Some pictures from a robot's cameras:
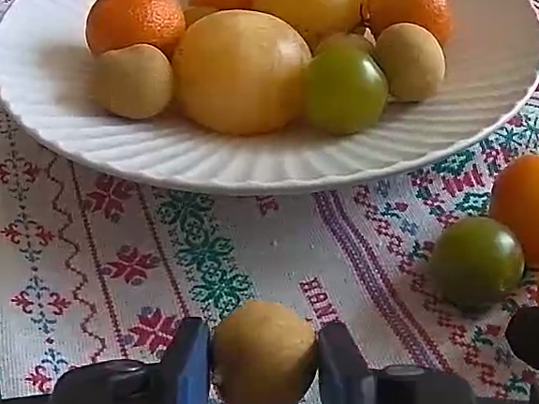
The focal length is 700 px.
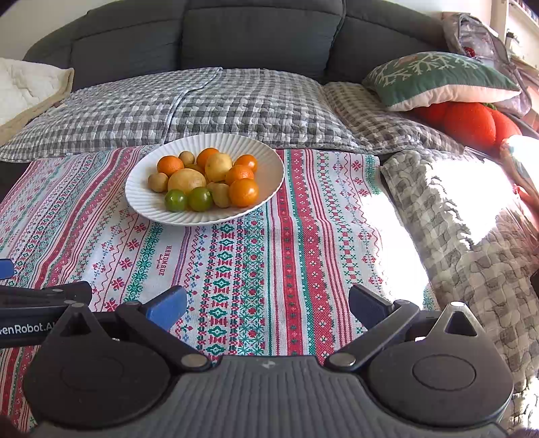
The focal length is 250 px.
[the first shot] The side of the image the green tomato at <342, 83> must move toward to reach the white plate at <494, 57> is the right.
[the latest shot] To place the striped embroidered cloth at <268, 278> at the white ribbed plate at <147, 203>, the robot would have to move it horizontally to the left in the image.
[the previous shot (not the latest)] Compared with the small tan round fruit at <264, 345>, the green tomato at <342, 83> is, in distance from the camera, farther.
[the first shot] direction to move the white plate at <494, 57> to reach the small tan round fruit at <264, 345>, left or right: left
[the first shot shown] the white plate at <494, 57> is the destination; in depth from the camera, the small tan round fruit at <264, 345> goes farther
